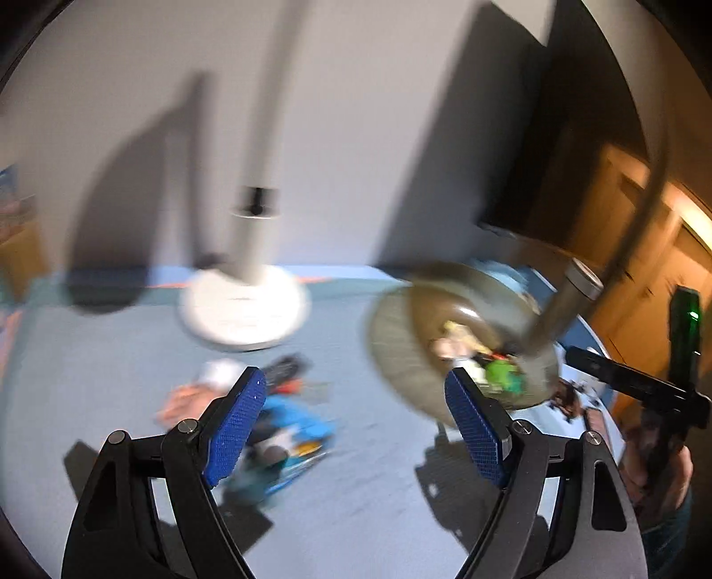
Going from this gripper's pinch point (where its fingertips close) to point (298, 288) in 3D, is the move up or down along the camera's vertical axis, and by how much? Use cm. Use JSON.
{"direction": "up", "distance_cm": 4.8}

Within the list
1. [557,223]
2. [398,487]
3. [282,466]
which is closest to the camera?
[282,466]

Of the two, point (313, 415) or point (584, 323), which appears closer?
point (313, 415)

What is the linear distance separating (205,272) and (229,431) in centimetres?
31.5

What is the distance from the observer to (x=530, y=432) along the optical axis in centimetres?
6.3

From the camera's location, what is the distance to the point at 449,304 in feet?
1.45

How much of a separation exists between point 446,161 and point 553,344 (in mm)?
354

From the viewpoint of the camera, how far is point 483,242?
1.902 ft

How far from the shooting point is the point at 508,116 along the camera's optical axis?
0.36 m

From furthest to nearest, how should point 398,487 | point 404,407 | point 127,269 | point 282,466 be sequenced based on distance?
point 127,269
point 404,407
point 398,487
point 282,466

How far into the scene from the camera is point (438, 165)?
1.332 feet

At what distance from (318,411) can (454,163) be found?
434 mm

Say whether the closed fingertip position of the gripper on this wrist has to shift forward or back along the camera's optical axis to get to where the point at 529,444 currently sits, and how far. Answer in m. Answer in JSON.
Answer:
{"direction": "back", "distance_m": 0.072}

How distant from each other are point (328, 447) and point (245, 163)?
34.5cm

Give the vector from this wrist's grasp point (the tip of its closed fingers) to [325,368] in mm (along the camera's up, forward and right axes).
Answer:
(-45, 169, -30)

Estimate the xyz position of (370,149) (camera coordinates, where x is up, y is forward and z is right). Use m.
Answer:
(0.213, 0.354, 0.026)

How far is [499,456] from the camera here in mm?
61

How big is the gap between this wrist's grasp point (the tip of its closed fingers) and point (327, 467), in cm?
14.7

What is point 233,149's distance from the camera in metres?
0.29

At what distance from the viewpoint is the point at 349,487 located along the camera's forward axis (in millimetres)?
204

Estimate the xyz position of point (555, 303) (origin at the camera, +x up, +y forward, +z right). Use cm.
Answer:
(-1.0, 37.2, 34.3)

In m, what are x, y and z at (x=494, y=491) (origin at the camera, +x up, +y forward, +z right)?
(-0.215, 0.217, 0.158)

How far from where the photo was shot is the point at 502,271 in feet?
1.80

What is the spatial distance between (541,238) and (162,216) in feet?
2.28

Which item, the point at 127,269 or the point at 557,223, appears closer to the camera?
the point at 127,269

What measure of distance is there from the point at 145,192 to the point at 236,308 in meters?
0.21

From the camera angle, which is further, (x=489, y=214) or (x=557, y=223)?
(x=557, y=223)
